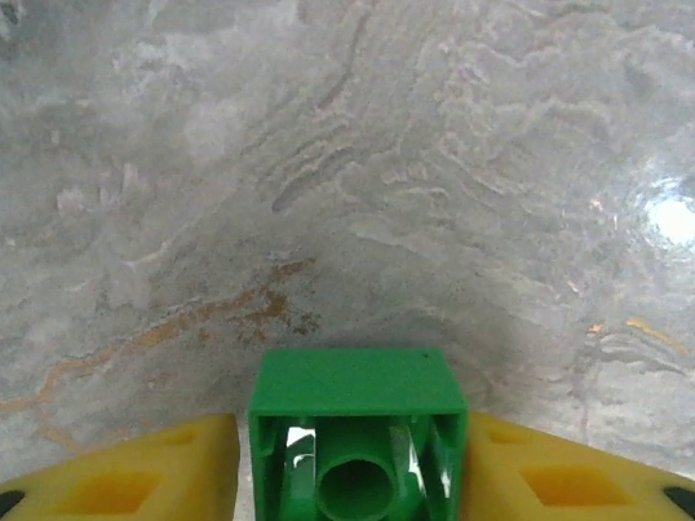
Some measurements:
Query: How far away does the green lego near (358, 436) sit from the point where this was shot? Answer in a sentence.
Result: It's about 3.1 in away.
Query: How far from the camera would you say point (265, 467) is? Answer in a sentence.
Result: That's 3.1 in.
Query: Looking at this photo, what's the depth of point (445, 44)? Tell me briefly.
Result: 3.2 in from the camera.
